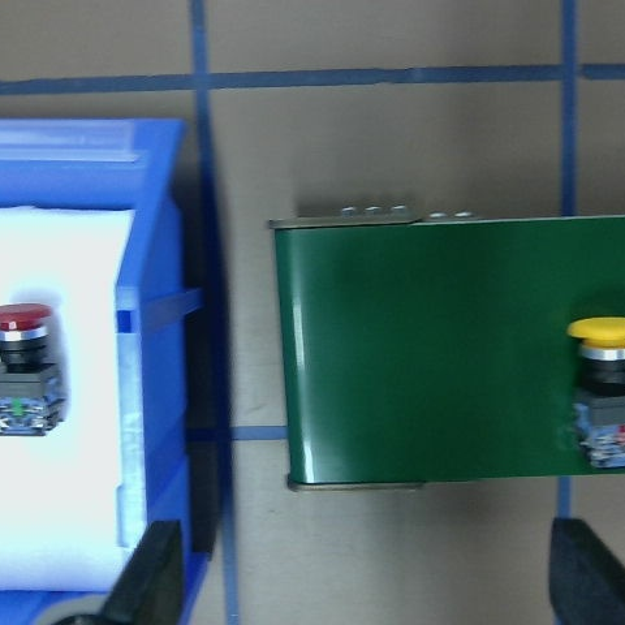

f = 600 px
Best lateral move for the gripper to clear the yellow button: left.
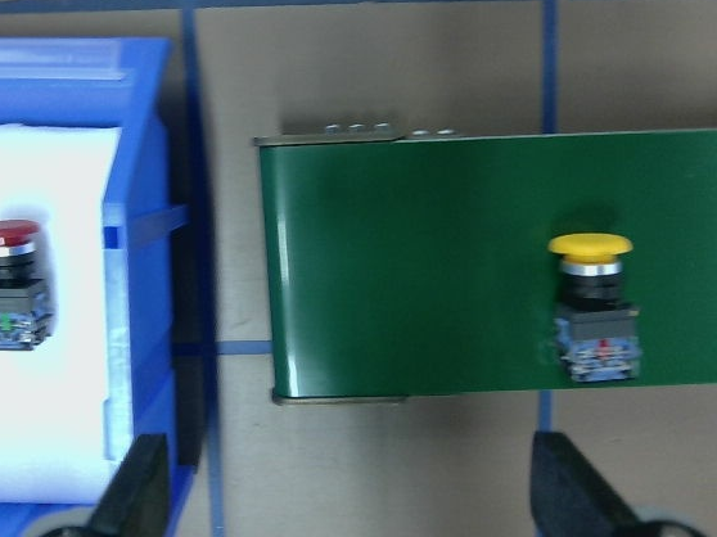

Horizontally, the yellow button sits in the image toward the right.
